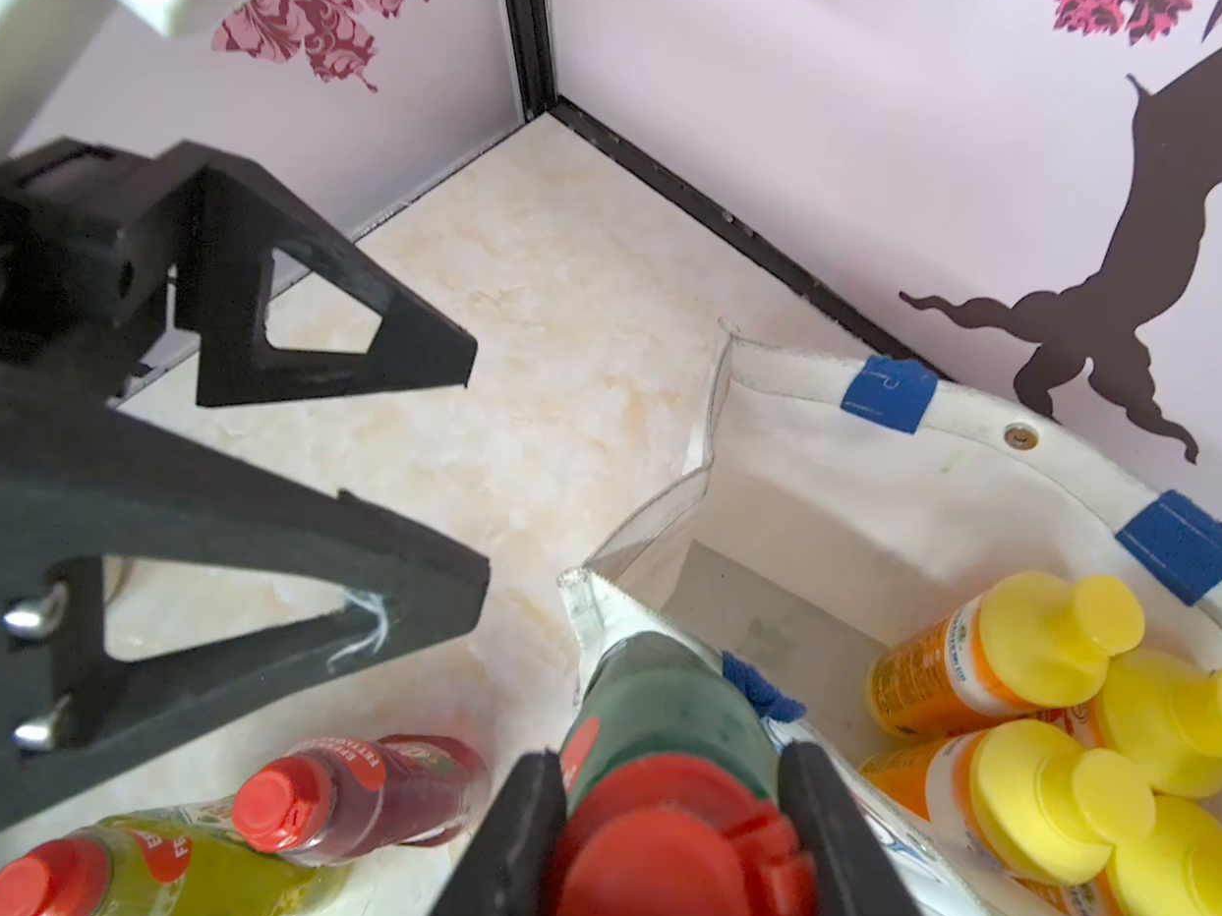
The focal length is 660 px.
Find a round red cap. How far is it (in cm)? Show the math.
Location: (281, 805)
Endpoints: (257, 774), (315, 836)
Span in the image = √((315 − 257)² + (836 − 774)²) = 85 px
Real span ≈ 3.1 cm
Depth = focal length × real span ÷ span in the image = 660 × 3.1 ÷ 85 = 24.1 cm
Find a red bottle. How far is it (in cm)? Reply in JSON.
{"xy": [347, 796], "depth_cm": 27.2}
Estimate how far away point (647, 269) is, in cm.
63.2
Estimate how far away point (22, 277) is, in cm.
12.9
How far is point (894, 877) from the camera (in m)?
0.068
